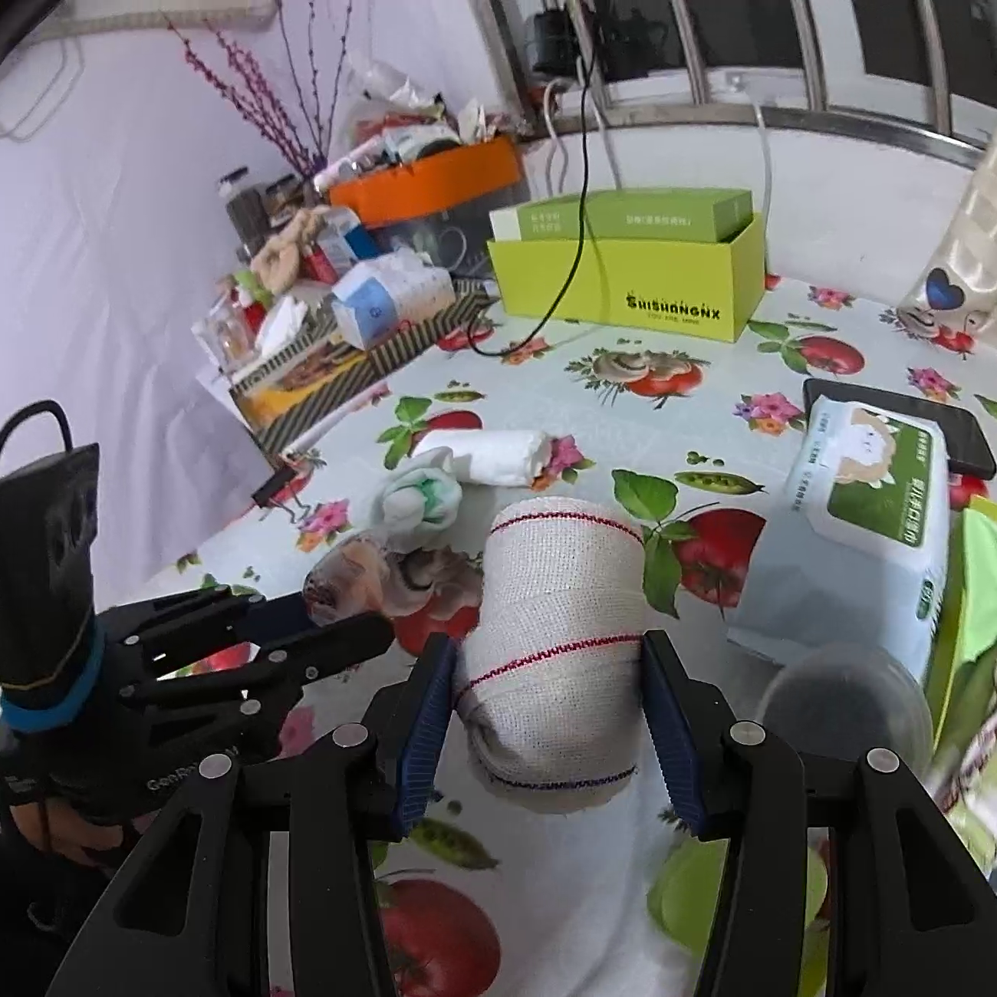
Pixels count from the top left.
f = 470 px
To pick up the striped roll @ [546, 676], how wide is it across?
0.042m
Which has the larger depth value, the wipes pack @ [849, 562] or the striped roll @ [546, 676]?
the wipes pack
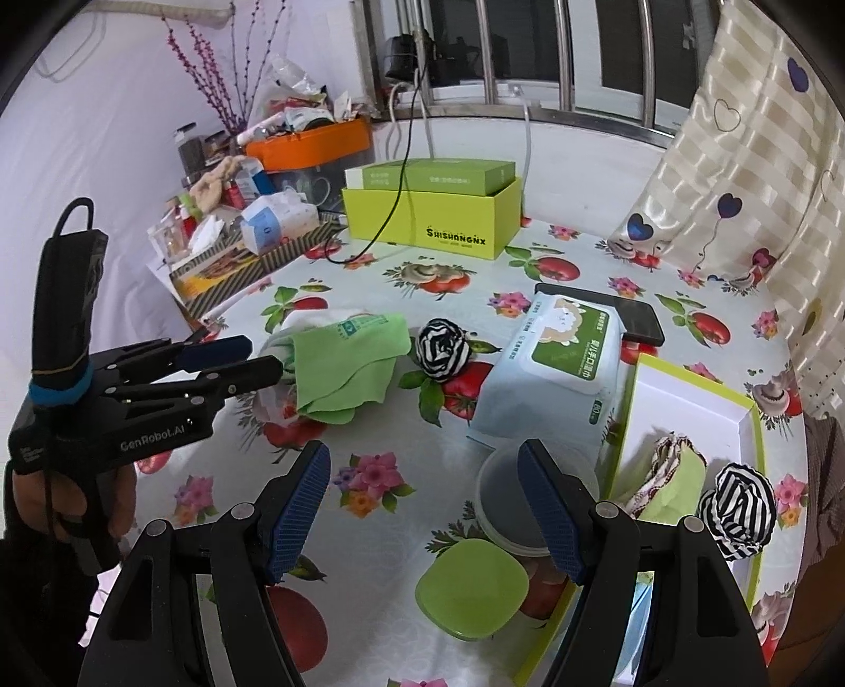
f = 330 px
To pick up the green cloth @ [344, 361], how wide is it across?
0.084m
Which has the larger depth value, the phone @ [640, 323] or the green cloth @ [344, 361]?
the phone
